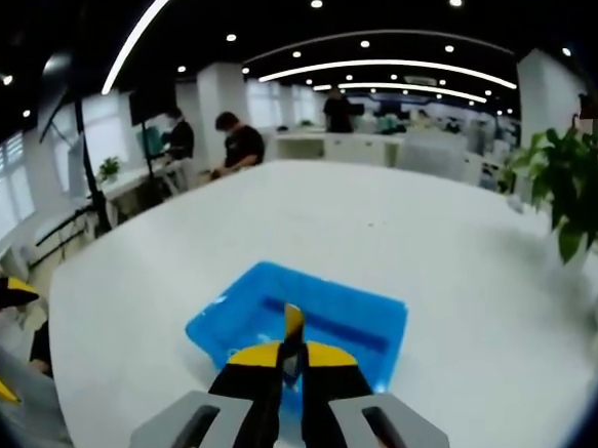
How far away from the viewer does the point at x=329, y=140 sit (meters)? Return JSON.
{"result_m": 2.54}
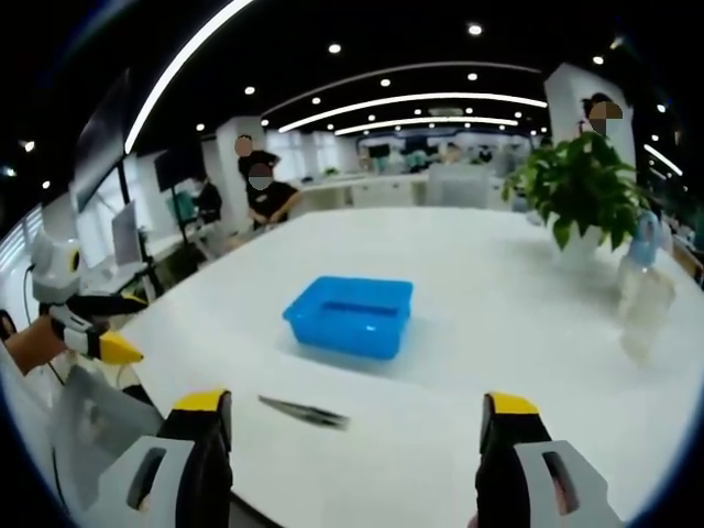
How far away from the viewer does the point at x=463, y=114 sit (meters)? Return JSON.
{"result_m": 3.67}
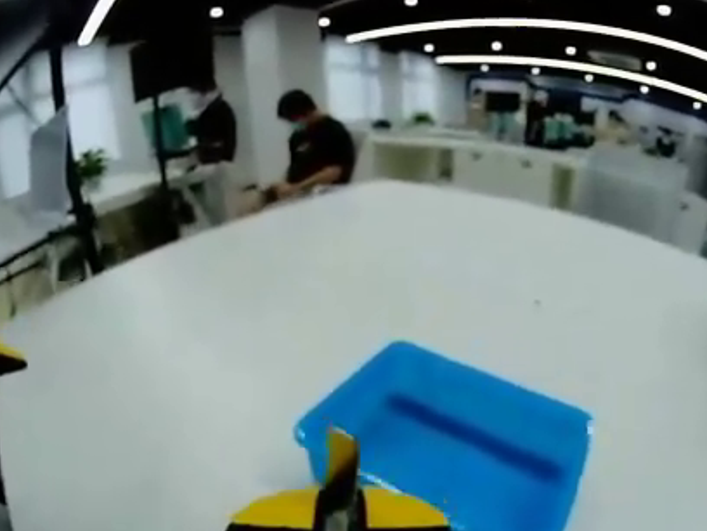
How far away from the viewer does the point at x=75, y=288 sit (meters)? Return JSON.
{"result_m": 0.56}
